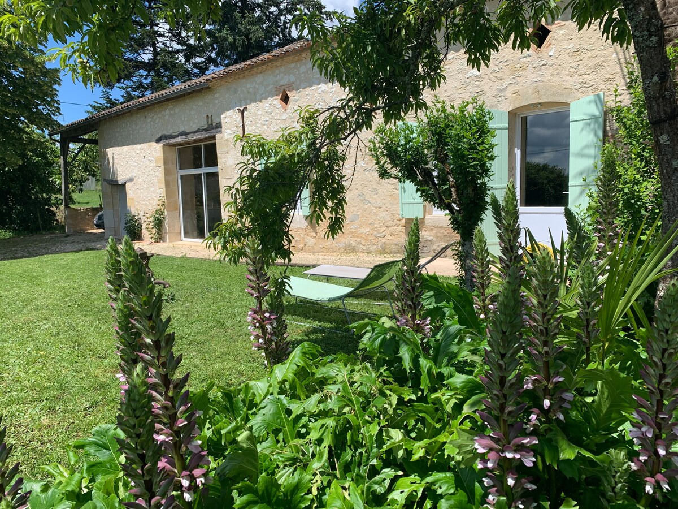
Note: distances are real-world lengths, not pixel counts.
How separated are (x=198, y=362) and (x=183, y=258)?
6.97 meters

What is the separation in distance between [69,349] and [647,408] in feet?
15.2

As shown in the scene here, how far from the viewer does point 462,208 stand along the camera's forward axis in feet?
16.7

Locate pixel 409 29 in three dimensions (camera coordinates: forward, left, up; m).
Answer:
(2.77, -0.44, 1.38)

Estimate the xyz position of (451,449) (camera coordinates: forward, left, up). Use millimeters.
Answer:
(1193, -298, -516)

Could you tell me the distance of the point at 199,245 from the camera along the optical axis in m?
12.9

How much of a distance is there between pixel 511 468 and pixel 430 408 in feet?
1.42

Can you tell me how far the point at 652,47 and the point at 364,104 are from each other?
1532mm

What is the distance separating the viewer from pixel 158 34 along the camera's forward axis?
75.1ft

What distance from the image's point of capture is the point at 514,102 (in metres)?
7.04

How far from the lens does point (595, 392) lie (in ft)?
4.84

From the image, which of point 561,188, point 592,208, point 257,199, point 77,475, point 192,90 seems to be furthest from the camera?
point 192,90

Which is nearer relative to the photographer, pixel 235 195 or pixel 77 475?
pixel 77 475

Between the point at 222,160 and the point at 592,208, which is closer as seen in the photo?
the point at 592,208

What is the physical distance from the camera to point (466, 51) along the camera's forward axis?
3.27 meters

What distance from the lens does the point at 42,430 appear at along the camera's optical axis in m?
2.82

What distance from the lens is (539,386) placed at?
3.98 ft

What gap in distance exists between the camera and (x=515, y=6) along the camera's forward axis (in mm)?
3146

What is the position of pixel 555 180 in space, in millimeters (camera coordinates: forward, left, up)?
(7121, -3421, 1176)

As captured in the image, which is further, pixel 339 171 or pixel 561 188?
pixel 561 188

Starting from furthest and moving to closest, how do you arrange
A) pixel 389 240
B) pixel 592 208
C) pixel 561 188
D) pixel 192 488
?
pixel 389 240 → pixel 561 188 → pixel 592 208 → pixel 192 488

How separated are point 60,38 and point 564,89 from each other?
675cm

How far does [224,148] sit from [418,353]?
36.2 feet
